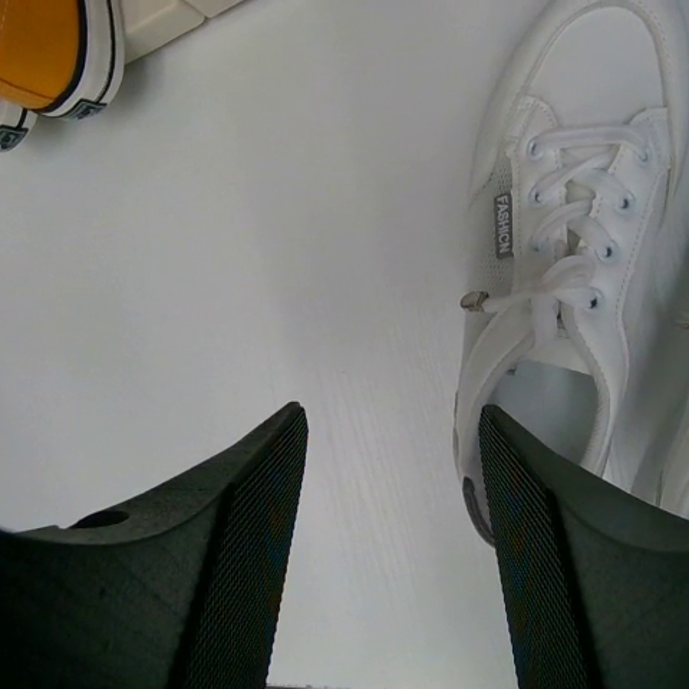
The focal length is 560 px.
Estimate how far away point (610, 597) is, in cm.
5.7
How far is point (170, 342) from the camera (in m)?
0.36
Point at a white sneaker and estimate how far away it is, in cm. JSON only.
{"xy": [580, 147], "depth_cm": 20.8}
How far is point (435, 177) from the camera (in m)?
0.29
